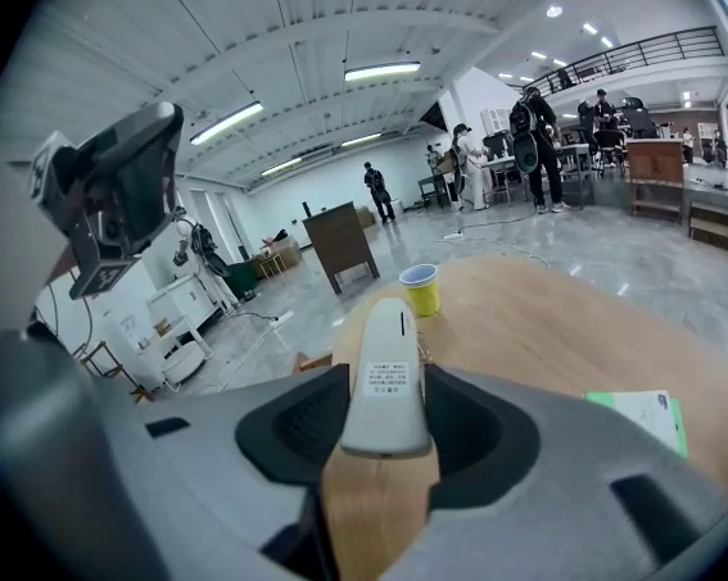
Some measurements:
the dark cabinet at pixel [339, 244] depth value - 1.69 meters.
the surface at [492, 345] depth value - 0.24 meters.
the surface at [230, 348] depth value - 1.65 meters.
the surface at [462, 135] depth value - 2.30 meters.
the surface at [443, 173] depth value - 3.77 meters.
the surface at [462, 157] depth value - 2.55 meters.
the surface at [419, 339] camera depth - 0.32 meters.
the surface at [497, 125] depth estimate - 3.02 meters.
